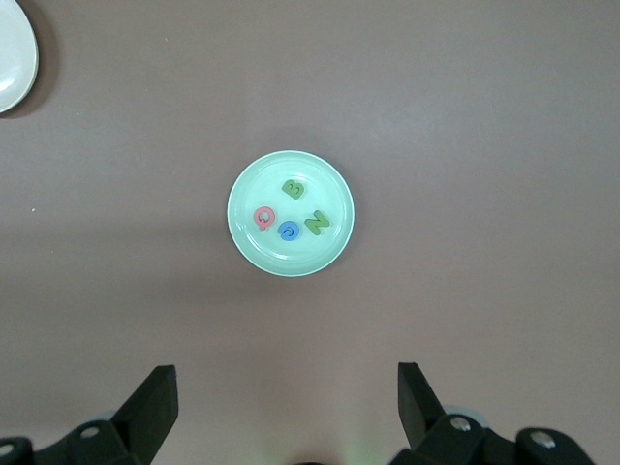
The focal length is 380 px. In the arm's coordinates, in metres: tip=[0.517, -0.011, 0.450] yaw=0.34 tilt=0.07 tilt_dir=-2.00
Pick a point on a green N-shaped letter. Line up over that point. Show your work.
Green N-shaped letter: pixel (322, 222)
Spot straight below the gripper: (315, 225)
Gap right in the image ~ 0.011 m
Gap up in the image ~ 0.005 m
Image right, in the arm's axes = (cos(yaw), sin(yaw)) = (cos(0.34), sin(0.34)) = (0.943, 0.333)
Image up, in the arm's axes = (-sin(yaw), cos(yaw)) = (-0.333, 0.943)
Move = gap right * image right + gap up * image up = 0.011 * (0.943, 0.333) + 0.005 * (-0.333, 0.943) = (0.009, 0.008) m
Goal = tip + move = (0.517, -0.011) + (0.009, 0.008) = (0.526, -0.003) m
Length of the move = sqrt(0.009**2 + 0.008**2) = 0.012 m
Lined up before moving (within 0.02 m)? 0.012 < 0.02, so yes
